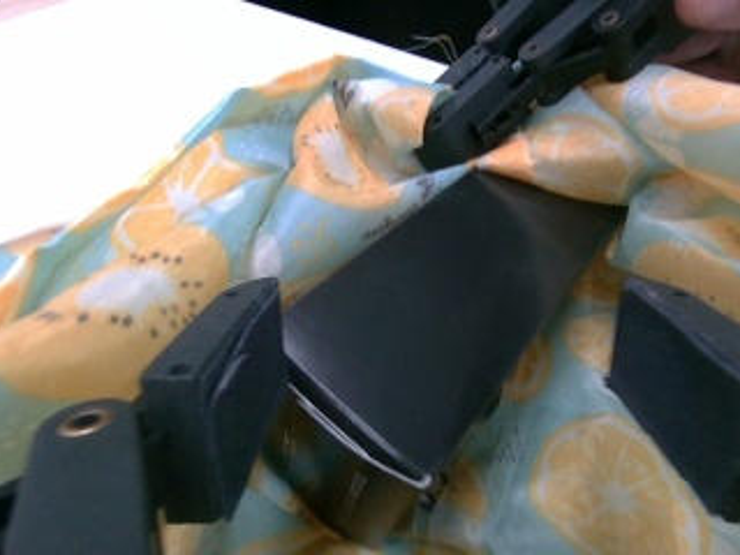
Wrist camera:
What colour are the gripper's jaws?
The gripper's jaws are black.
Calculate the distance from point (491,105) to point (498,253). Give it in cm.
5.2
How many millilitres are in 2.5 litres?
There are 2,500 millilitres in 2.5 litres.
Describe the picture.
A dark box lies on a crumpled, fruit-patterned cloth between two gripper jaws, while another black jointed gripper pinches the cloth at the top near a partly visible hand.
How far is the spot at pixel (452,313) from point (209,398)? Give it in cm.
7.4
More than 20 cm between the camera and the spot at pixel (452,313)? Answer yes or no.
No
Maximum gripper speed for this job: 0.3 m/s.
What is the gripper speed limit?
0.3 m/s
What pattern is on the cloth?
The cloth is printed with fruit, including citrus slices and kiwi-like slices with dark seeds.
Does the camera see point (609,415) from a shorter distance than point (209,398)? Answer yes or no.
No
